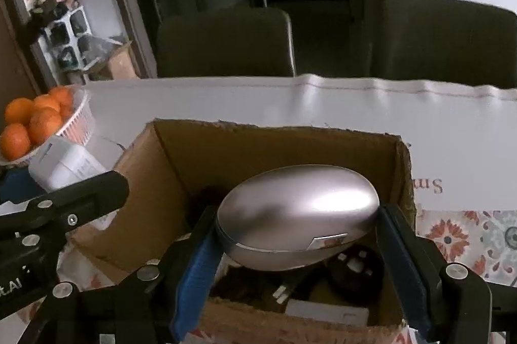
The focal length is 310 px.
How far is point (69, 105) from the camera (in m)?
0.532
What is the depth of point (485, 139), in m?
0.425
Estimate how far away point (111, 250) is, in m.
0.214
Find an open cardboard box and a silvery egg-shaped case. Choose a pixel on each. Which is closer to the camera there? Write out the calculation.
Open cardboard box: pixel (296, 333), depth ≈ 15.1 cm
Silvery egg-shaped case: pixel (298, 214), depth ≈ 8.9 cm
Compare the depths: 8.9 < 15.1
Answer: silvery egg-shaped case
